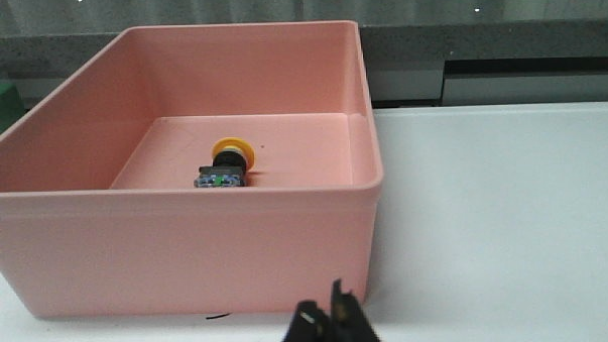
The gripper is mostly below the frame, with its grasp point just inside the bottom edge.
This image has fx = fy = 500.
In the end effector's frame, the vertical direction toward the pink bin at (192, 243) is down.
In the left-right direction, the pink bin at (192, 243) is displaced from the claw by 7.6cm left.
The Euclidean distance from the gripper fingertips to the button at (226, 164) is 32.2cm.
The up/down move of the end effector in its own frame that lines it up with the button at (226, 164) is 4.8cm down.
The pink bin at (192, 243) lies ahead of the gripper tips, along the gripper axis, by 15.7cm.
